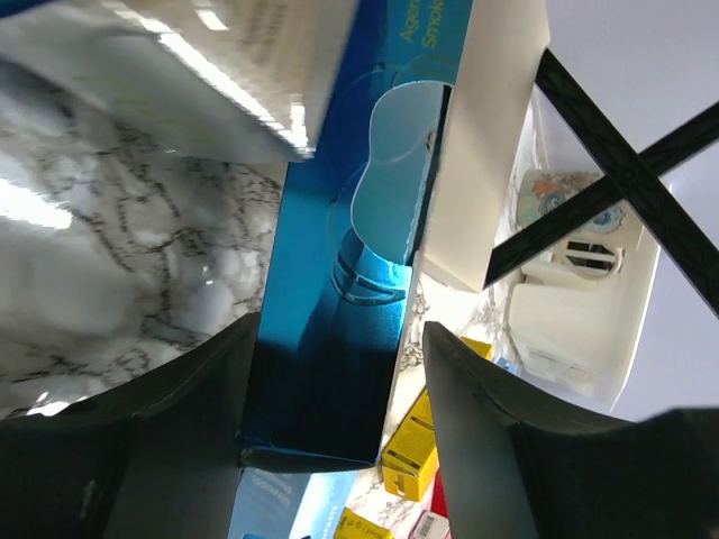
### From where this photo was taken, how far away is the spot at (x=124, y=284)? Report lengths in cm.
Maybe 13.4cm.

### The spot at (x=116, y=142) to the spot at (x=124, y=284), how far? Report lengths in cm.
About 4.2cm, straight-line.

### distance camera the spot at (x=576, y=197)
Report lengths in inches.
Estimated at 14.8in.

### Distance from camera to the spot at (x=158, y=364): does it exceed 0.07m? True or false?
True

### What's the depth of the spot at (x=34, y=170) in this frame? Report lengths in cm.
Maybe 10.7cm.

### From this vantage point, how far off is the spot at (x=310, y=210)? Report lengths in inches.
4.4in from the camera.

